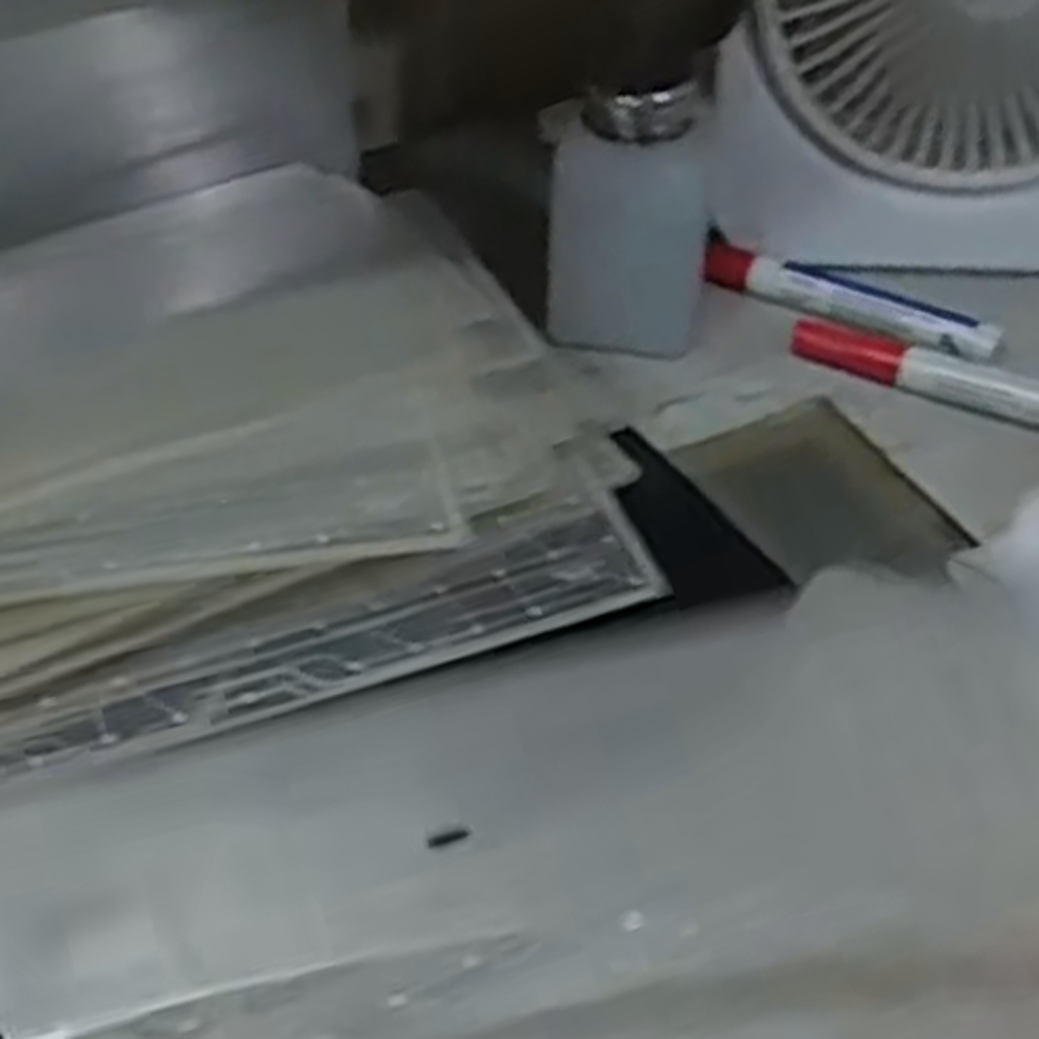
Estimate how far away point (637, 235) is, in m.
0.523
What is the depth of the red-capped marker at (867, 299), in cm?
58.0
